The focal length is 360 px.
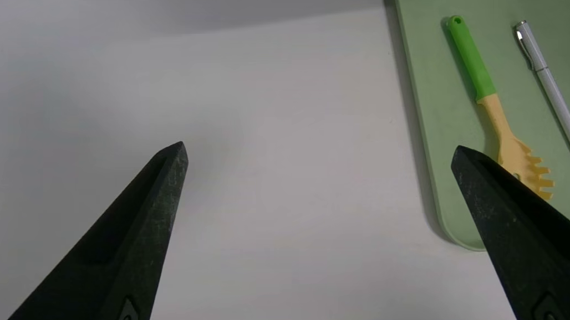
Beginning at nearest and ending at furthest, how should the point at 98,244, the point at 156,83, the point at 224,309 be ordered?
the point at 98,244, the point at 224,309, the point at 156,83

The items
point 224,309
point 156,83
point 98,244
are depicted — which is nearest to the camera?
point 98,244

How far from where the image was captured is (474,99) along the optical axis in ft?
1.021

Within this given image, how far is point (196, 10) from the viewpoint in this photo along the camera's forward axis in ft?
1.037

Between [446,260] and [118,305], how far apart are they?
28.7 cm

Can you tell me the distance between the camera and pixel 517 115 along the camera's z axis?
1.019ft

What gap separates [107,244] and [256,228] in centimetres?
22.1

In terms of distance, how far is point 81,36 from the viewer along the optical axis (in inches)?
12.24

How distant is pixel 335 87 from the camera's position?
12.25 inches

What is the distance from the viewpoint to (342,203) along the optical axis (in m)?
0.299

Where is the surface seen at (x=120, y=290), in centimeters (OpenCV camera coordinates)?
(-3.3, 2.6, 7.2)

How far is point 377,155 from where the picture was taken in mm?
305

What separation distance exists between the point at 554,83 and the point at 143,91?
1.173 feet

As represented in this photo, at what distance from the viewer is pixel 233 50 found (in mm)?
313

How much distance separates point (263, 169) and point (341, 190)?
0.068 metres

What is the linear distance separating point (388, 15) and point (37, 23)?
0.308 meters

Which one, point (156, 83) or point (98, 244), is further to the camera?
point (156, 83)

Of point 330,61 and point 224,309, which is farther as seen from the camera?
point 330,61

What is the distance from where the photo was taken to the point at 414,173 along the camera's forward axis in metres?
0.304

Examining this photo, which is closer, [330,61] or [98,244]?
[98,244]

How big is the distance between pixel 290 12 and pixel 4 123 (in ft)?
0.856

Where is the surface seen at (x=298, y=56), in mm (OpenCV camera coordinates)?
(12, -90, 314)

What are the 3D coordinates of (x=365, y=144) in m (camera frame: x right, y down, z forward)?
(0.069, -0.013, 0.306)
